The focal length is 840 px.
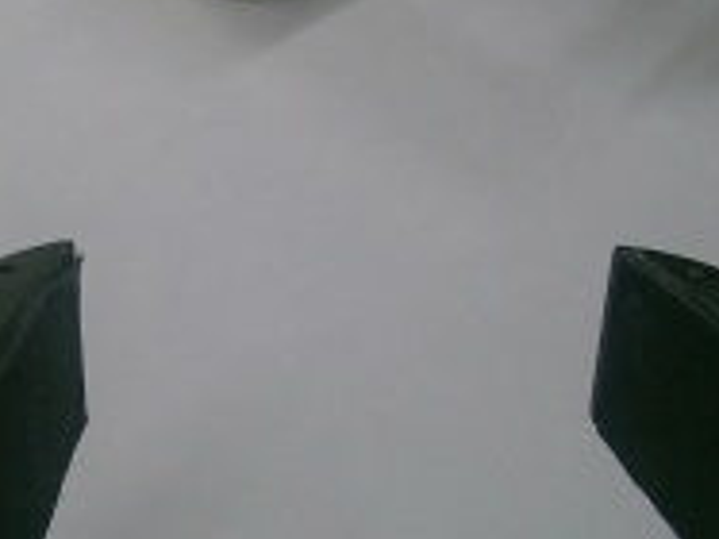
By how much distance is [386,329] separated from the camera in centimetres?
25.1

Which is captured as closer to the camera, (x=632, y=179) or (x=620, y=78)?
(x=632, y=179)

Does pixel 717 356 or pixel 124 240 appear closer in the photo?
pixel 717 356

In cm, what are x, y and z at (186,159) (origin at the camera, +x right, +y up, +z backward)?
(-6.0, 3.8, -28.4)

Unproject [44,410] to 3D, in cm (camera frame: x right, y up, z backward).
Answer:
(-3.4, -1.5, -8.5)

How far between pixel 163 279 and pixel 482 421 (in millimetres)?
100

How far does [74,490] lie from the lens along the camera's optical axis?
191mm

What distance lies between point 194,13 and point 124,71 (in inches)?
2.11

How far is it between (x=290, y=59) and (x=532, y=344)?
6.14 inches

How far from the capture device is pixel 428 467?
0.22 metres

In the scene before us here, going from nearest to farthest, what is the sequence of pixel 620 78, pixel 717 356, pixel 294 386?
1. pixel 717 356
2. pixel 294 386
3. pixel 620 78

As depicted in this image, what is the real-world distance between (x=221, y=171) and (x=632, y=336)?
20.2cm

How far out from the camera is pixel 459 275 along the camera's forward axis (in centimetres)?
27.6

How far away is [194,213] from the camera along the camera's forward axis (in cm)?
26.7

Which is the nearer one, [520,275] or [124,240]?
[124,240]

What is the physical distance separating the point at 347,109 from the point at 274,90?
29 mm

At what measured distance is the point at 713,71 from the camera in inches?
16.10

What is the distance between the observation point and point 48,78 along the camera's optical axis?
29.8 centimetres

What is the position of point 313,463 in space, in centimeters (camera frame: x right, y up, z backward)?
(-1.2, -5.0, -21.3)

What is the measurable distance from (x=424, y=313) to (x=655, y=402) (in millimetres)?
163

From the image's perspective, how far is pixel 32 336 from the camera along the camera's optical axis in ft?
0.27

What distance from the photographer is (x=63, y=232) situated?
0.810 feet

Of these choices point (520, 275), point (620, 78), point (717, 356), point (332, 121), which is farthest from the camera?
point (620, 78)
